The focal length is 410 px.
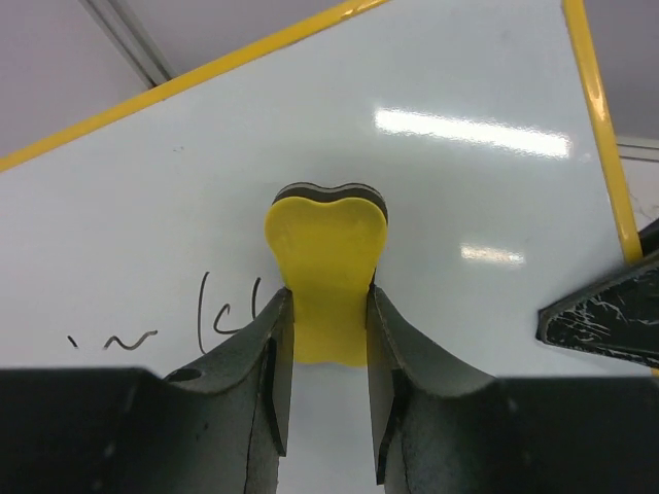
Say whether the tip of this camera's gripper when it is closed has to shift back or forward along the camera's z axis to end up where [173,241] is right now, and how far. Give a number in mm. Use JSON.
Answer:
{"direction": "forward", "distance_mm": 29}

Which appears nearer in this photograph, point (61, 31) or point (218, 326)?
point (218, 326)

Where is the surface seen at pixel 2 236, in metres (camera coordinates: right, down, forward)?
(-0.158, -0.006, 0.190)

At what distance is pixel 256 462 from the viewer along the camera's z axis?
0.064 meters

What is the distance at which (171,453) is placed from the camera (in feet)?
0.126

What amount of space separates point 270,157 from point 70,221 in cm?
10.1

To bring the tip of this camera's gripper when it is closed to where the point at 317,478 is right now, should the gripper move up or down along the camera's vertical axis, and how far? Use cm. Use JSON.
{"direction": "down", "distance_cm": 9.6}

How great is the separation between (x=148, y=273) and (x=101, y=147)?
58mm

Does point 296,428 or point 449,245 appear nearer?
point 449,245

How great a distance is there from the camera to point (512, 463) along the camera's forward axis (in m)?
0.036

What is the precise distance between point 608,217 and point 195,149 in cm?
16.3

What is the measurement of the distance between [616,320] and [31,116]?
51.2cm

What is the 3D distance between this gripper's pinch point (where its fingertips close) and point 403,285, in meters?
0.036

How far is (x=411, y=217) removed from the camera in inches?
6.32

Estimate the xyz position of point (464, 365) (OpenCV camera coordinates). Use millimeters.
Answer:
(26, 24, 82)

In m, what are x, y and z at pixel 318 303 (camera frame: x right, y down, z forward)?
(-0.006, 0.019, 0.140)

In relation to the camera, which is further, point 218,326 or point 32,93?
point 32,93

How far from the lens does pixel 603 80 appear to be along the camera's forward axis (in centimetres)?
34.2

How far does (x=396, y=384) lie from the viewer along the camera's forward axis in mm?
73

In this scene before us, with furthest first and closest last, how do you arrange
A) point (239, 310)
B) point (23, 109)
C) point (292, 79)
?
point (23, 109)
point (239, 310)
point (292, 79)

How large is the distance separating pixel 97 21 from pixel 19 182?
36.5 centimetres

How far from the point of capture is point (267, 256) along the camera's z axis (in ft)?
0.572

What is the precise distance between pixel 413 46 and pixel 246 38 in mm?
344

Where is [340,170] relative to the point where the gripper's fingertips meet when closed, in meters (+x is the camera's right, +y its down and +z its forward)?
(0.004, -0.050, 0.010)

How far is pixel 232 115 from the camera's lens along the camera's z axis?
16.0 cm

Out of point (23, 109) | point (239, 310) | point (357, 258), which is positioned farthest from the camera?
point (23, 109)

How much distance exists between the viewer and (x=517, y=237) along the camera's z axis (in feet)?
0.511
